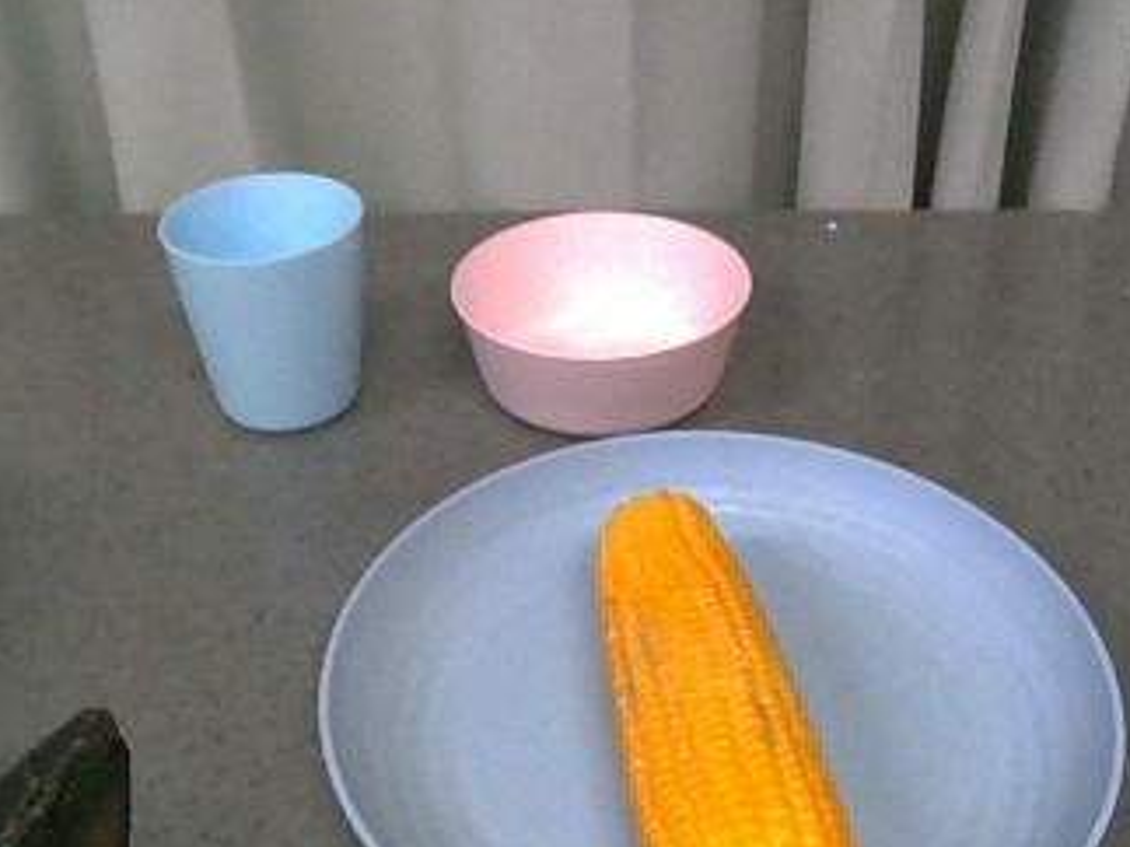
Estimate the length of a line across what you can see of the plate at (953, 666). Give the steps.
Physical span ≈ 21.5 cm
Opposite edges: (319, 707), (1126, 749)
Apparent span = √((1126 − 319)² + (749 − 707)²) = 808 px
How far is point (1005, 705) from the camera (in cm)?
40.2
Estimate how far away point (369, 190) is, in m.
0.742
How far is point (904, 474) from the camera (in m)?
0.462
